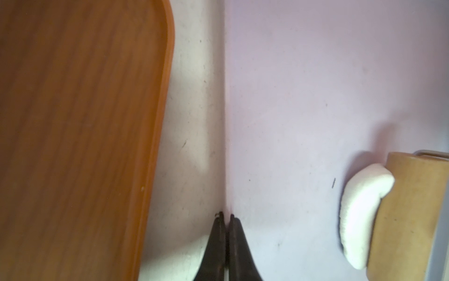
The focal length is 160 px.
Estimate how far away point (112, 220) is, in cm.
7.8
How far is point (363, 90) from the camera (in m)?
0.117
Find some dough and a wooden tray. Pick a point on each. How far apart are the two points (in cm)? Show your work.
Dough: at (359, 214), depth ≈ 12.5 cm
Wooden tray: at (72, 121), depth ≈ 6.9 cm
Difference across the image ≈ 18.5 cm
Depth difference = 12.5 - 6.9 = 5.6 cm
Total distance = √(difference across the image² + depth difference²) = √(18.5² + 5.6²) = 19.3 cm
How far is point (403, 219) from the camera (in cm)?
10.9
